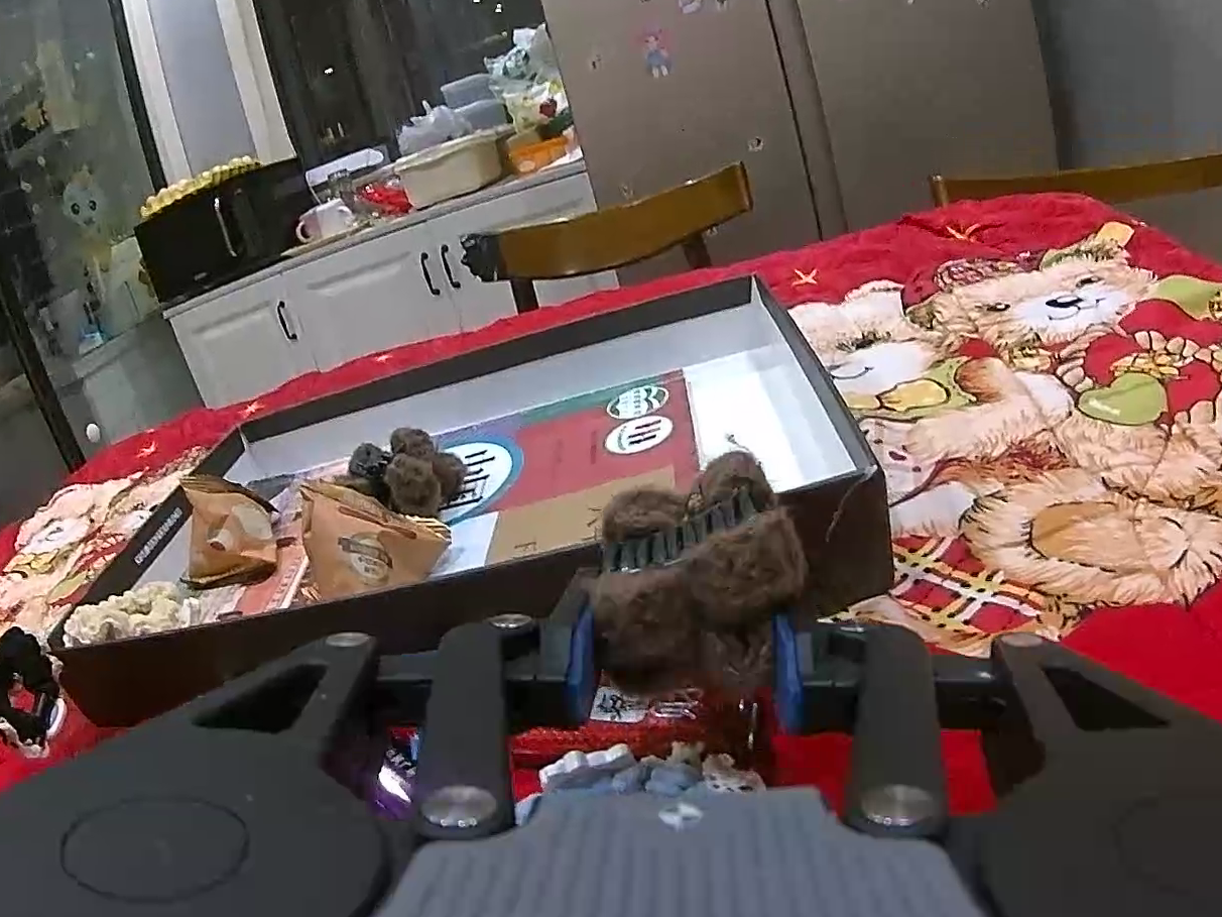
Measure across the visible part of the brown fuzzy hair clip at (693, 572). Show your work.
Actual size ~ 3.5 cm
Edges: (601, 574), (807, 570)
Apparent size = sqrt((807 - 601)**2 + (574 - 570)**2) = 206 px
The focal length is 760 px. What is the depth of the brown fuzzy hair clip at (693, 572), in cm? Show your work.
Depth = focal length * actual size / apparent size = 760 * 3.5 / 206 = 12.9 cm
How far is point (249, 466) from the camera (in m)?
0.39
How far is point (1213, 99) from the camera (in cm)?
84.5
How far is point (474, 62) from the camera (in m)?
1.96
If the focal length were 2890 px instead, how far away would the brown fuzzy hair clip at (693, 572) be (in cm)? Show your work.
Depth = focal length * actual size / apparent size = 2890 * 3.5 / 206 = 49.1 cm
